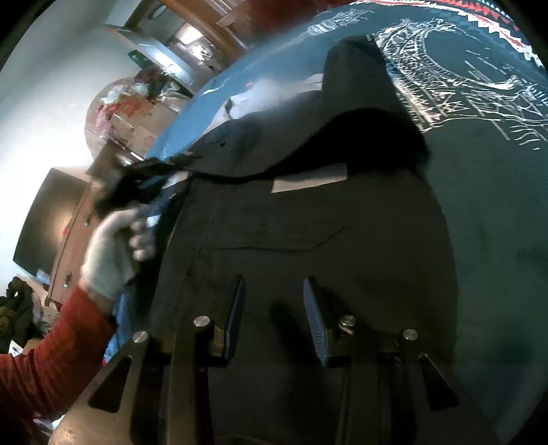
What distance separates point (249, 379) from the camera? Answer in a sentence. Its depth is about 12.9 cm.
What's the depth of point (368, 381) in this frame? Tell me briefly. Around 4.7 cm.
camera to point (369, 332) longer than camera to point (115, 136)? Nope.
